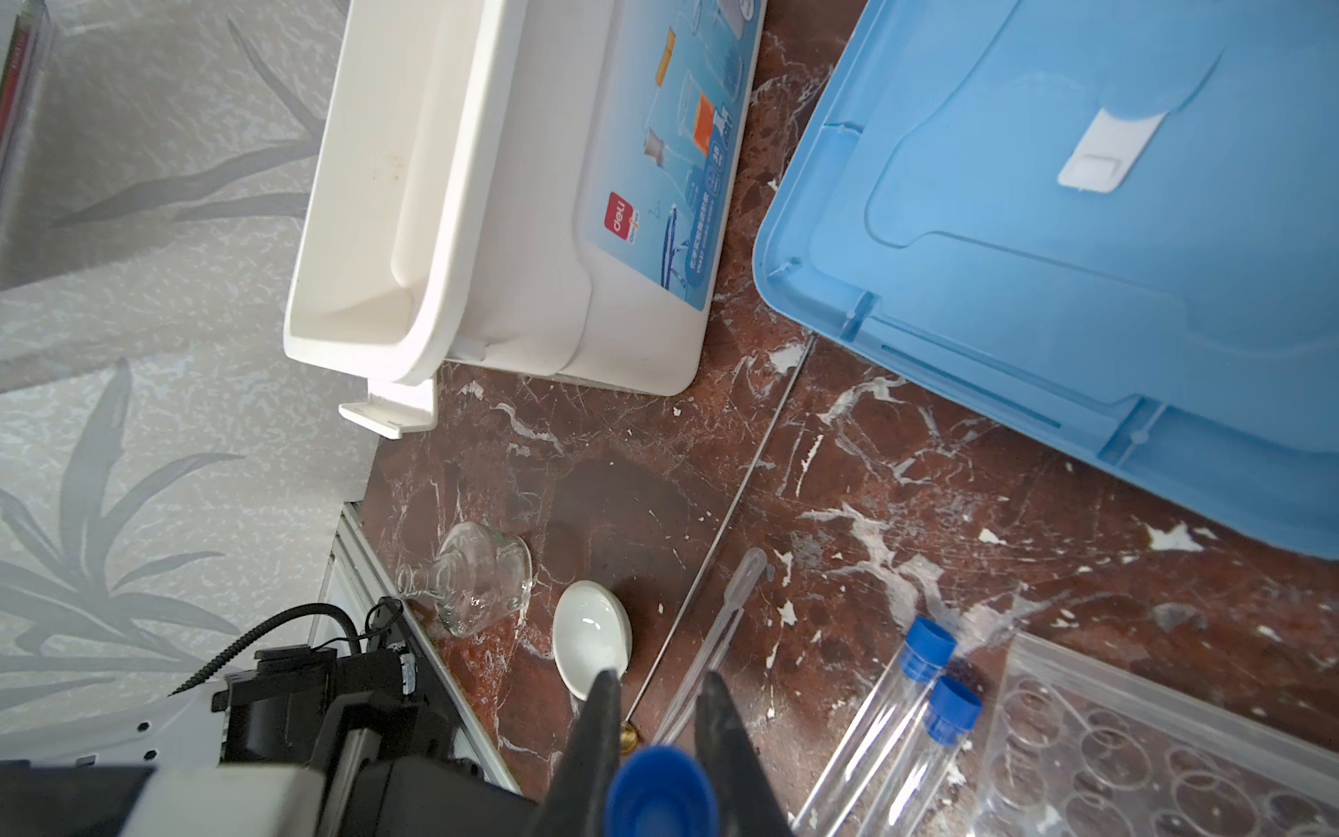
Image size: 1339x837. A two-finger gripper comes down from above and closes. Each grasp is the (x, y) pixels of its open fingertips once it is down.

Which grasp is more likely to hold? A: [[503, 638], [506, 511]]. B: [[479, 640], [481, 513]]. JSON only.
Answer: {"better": "B", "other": "slips"}

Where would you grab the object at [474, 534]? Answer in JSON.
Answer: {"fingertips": [[479, 640], [481, 514]]}

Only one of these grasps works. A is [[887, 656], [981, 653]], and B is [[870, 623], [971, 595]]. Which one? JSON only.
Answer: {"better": "A", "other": "slips"}

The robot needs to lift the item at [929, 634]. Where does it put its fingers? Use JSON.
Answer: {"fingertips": [[886, 677], [999, 668]]}

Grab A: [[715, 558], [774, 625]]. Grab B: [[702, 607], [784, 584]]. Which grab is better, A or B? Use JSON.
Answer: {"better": "A", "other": "slips"}

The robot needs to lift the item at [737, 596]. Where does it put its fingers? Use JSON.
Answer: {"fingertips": [[708, 560], [778, 637]]}

